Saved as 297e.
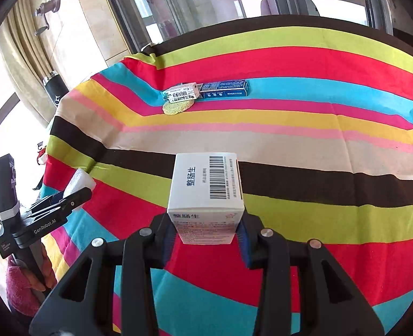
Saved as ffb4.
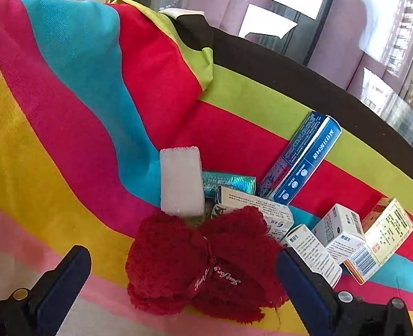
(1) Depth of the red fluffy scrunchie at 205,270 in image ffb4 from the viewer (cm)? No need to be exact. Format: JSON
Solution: {"result_cm": 12}
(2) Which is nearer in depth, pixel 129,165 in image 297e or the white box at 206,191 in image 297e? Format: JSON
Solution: {"result": "white box at 206,191 in image 297e"}
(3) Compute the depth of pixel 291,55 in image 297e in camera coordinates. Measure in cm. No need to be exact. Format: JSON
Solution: {"result_cm": 24}
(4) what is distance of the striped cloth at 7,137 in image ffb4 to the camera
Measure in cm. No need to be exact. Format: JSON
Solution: {"result_cm": 9}
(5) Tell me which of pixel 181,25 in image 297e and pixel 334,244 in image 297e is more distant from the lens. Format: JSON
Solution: {"result": "pixel 181,25 in image 297e"}
